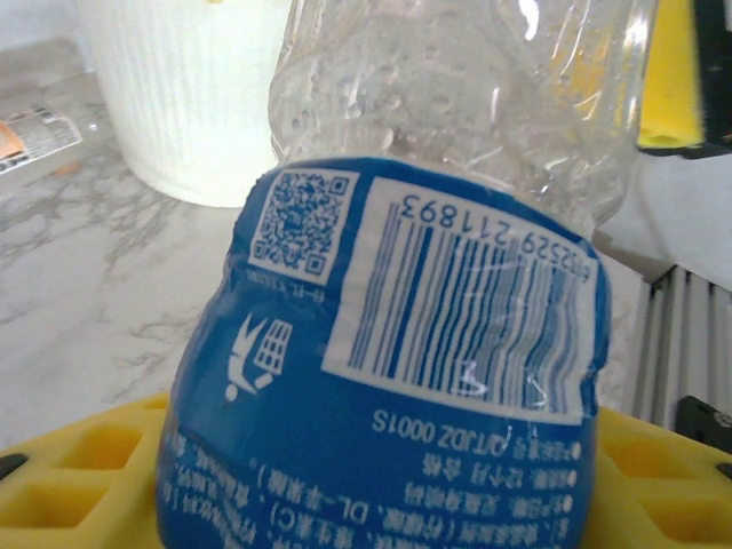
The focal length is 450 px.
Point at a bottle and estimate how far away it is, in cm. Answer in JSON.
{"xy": [395, 355], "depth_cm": 5.3}
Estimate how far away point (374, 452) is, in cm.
5.0
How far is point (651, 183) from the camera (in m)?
0.534
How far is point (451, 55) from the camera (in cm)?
7.8
